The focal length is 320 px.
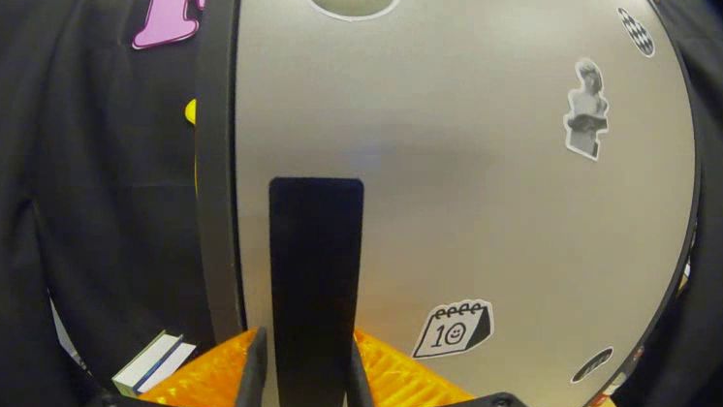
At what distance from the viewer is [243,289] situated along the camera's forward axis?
5.27 inches

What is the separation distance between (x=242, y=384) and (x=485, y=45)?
18.8cm

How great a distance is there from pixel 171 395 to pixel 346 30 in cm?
17.1

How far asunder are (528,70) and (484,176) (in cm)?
6.8

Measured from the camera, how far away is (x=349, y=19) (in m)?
0.118

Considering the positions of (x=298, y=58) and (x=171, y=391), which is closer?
(x=171, y=391)

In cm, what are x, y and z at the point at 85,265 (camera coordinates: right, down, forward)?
(-71.4, 18.9, 58.7)

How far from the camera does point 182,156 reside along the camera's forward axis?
0.567m

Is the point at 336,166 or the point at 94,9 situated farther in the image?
the point at 94,9

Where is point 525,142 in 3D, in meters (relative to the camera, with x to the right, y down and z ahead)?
(0.079, -0.032, 0.135)

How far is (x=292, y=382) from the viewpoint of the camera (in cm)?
11.8

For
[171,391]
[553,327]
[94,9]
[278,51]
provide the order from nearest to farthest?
[171,391], [278,51], [553,327], [94,9]

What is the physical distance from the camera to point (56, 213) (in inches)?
22.11

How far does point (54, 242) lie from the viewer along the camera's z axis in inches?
21.96

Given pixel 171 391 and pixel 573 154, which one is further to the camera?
pixel 573 154

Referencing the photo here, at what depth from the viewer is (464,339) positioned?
153 mm

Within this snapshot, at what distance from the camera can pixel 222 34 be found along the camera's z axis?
0.113 meters

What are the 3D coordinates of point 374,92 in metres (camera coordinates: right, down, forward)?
(0.007, -0.053, 0.126)

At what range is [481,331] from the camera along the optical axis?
6.02 inches

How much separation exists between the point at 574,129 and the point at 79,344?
1.189 meters

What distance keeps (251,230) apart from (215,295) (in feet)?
0.139

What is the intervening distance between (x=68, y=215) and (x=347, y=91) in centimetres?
87.9

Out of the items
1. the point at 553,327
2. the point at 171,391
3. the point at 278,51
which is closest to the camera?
the point at 171,391
